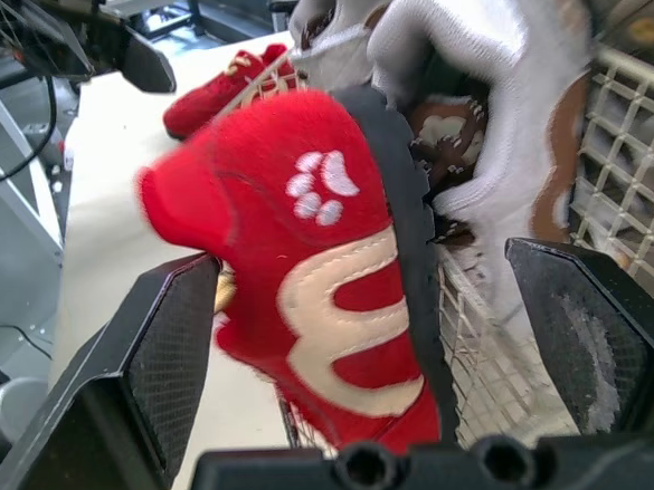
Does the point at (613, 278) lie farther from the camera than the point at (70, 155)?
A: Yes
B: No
B: No

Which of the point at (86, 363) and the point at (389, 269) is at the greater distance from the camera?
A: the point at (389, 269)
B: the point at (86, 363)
A: the point at (389, 269)

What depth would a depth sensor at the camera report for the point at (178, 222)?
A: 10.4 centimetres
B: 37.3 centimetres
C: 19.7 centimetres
A: 10.4 centimetres

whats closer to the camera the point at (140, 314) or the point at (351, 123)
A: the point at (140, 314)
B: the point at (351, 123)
A: the point at (140, 314)

